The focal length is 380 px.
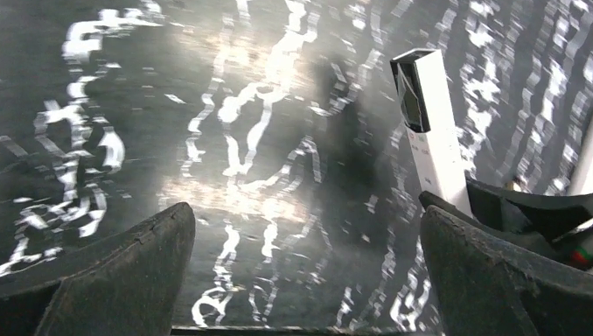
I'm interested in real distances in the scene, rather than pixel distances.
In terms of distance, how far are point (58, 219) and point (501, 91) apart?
16.43 inches

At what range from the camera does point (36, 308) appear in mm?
65

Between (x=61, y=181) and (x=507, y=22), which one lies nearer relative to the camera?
(x=61, y=181)

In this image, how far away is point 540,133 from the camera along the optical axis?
16.56 inches

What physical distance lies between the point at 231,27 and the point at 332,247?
0.21m

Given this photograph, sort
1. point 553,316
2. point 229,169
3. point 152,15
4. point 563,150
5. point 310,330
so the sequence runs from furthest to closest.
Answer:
point 563,150
point 310,330
point 229,169
point 152,15
point 553,316

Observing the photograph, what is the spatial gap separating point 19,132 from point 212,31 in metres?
0.14

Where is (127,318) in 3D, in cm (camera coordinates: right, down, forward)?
(-4.3, 3.8, 9.7)

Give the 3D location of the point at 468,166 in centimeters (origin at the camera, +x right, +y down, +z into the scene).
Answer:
(18.2, -0.1, 39.2)

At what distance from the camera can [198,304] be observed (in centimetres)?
32.1

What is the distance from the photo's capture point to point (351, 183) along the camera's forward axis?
13.66 inches

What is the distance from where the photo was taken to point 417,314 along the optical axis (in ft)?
1.35

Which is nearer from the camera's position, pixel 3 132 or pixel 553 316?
pixel 553 316

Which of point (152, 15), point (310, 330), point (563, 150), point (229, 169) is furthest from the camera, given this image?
point (563, 150)

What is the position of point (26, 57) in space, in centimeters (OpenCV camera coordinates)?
(-17.1, -7.0, 24.4)

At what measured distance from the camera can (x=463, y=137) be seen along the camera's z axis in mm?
382

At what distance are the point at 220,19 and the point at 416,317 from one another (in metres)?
0.36

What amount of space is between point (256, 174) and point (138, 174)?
89mm

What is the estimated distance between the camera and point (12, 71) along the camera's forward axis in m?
0.24

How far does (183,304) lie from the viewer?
315 millimetres

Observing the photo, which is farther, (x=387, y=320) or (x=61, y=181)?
(x=387, y=320)

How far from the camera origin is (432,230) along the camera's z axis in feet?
0.43

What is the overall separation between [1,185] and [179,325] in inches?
6.63
